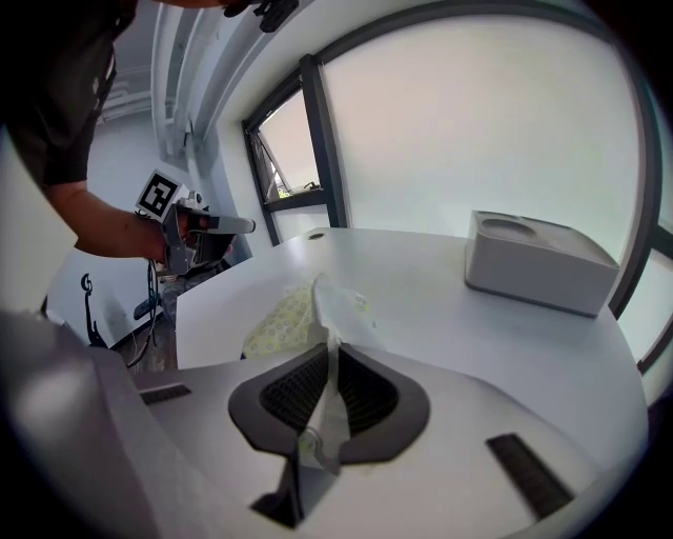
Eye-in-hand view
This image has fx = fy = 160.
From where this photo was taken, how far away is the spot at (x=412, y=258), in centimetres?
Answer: Around 32.0 centimetres.
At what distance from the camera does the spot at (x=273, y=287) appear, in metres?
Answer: The depth is 0.315 metres.
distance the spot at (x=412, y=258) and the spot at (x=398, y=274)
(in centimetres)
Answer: roughly 7.2 centimetres
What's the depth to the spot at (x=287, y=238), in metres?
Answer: That's 1.542 metres.
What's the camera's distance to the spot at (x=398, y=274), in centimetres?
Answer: Its depth is about 28.1 centimetres.
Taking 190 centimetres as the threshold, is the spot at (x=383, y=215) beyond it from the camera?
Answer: no
